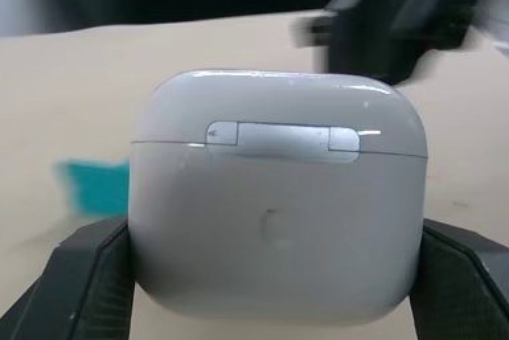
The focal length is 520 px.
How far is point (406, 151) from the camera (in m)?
0.087
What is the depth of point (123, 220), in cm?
9.8
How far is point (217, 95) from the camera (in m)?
0.087
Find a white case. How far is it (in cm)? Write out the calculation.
Location: (278, 183)
Edges: (132, 188), (422, 203)
Size in the image = √((422 − 132)² + (203 − 188)²) = 290 px
Real size ≈ 5.0 cm
Depth = focal length × real size ÷ size in the image = 520 × 5.0 ÷ 290 = 9.0 cm
